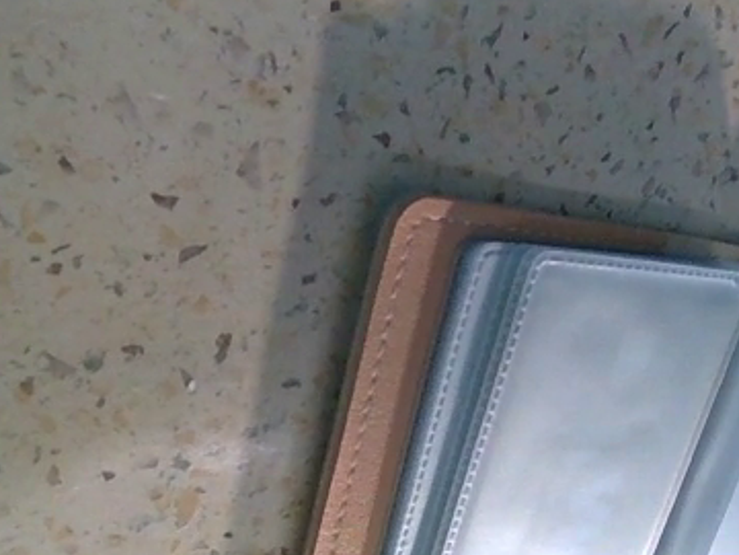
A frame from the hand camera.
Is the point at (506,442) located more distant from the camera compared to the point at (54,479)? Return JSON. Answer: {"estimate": true}
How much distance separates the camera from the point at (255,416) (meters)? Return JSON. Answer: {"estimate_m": 0.11}
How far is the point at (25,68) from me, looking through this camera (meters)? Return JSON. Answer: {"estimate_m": 0.09}
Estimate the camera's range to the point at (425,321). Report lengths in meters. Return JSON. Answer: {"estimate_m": 0.12}
